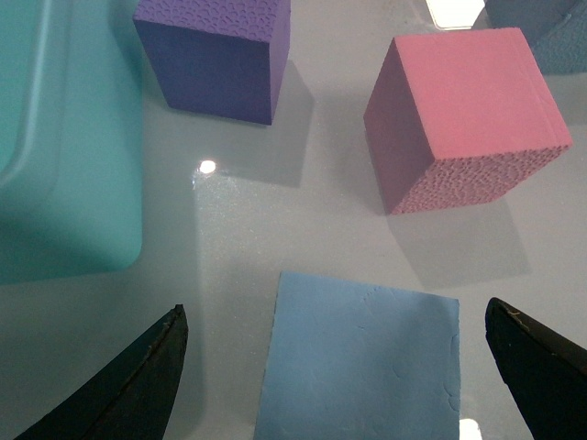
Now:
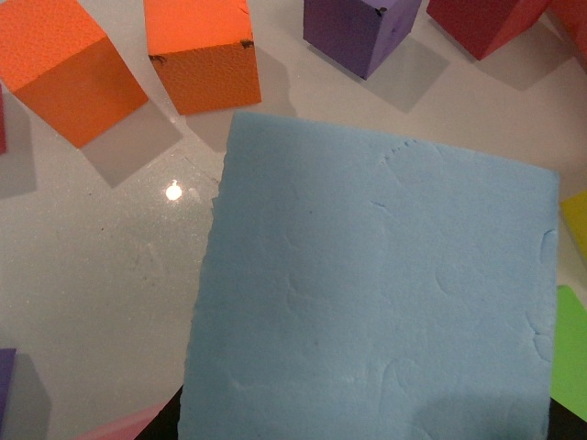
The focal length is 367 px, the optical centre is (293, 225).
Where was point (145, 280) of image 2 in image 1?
[400, 28]
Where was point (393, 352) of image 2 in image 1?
moved
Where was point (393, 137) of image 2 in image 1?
moved
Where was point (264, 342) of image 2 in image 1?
moved
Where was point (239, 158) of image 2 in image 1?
moved
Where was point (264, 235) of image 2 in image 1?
moved
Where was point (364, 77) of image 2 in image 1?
out of view
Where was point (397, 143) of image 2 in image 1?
moved
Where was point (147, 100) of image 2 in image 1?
out of view
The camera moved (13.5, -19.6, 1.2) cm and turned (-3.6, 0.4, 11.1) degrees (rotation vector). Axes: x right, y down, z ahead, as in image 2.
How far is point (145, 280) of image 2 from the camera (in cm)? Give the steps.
In image 1: (400, 28)
Lens distortion: small
Corrected for the turn = (400, 28) rotated by (3.6, -0.4, -11.1) degrees = (358, -20)
Disparity in y = -20 - 280 = -300 px
Pixels from centre = -20 - 225 = -245 px
Depth = (focal length * move down - pixels from centre * move ahead) / disparity = (367 * (-19.6) - (-245) * 1.2) / (-300) = (-7193.2 - (-294)) / (-300) = -6899.2 / (-300) = 23.0 cm
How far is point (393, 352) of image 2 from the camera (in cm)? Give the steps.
In image 1: it moved, so can't triangulate
Estimated depth ~ 5.8 cm
